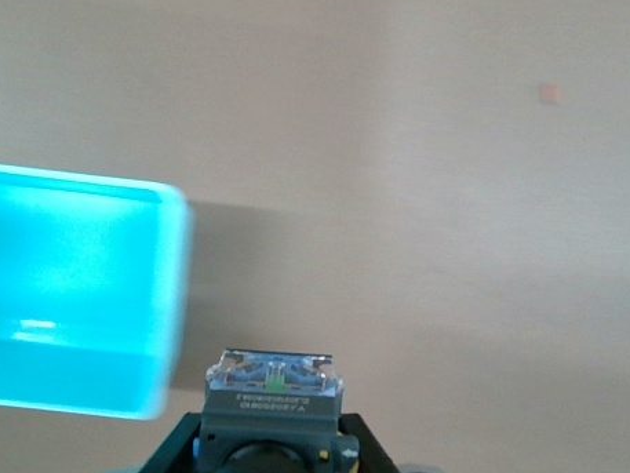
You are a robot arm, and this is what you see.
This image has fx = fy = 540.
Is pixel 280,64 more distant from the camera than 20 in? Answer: no
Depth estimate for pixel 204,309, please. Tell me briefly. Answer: Approximately 12.2 in.
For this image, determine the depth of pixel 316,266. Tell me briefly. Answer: Approximately 12.3 in.
